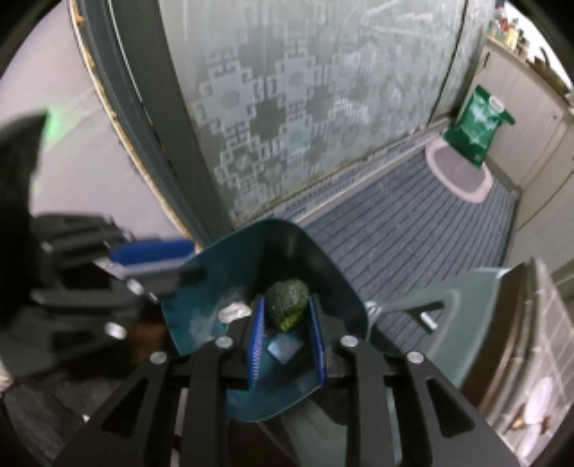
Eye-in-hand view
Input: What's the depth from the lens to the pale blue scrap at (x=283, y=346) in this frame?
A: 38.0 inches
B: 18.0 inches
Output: B
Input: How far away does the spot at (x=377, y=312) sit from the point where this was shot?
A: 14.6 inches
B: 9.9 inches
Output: A
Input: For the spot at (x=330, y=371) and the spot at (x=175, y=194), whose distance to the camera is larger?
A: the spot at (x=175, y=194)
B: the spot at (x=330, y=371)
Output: A
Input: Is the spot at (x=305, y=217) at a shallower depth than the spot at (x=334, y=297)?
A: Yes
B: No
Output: B
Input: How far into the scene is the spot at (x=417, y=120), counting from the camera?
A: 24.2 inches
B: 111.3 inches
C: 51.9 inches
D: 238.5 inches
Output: A
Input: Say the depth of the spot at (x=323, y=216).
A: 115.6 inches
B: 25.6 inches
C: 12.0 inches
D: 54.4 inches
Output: B
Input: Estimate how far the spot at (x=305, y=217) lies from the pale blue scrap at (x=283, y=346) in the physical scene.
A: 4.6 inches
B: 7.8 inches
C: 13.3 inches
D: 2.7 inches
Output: C
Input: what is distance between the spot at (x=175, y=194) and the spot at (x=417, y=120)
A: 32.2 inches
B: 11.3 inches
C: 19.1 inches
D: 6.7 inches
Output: A
